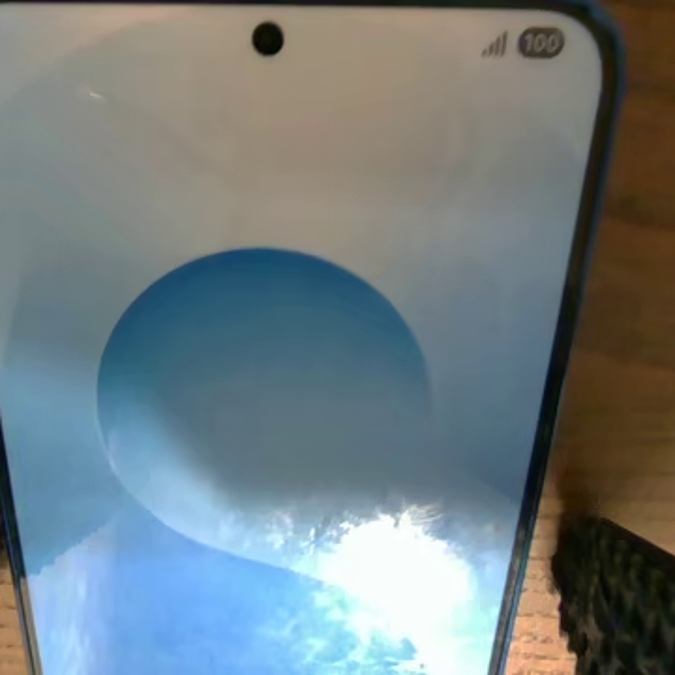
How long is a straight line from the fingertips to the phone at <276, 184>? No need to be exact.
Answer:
The straight-line distance between the gripper tips and the phone at <276, 184> is 0.06 m.
